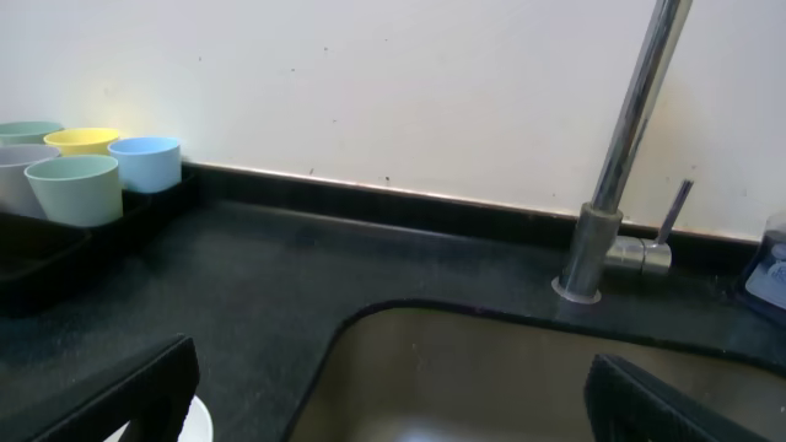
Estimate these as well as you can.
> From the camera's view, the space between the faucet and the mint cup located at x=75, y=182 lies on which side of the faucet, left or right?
left
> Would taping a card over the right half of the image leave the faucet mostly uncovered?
no
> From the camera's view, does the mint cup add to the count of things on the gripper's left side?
yes
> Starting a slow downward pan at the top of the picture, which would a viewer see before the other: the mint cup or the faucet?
the mint cup
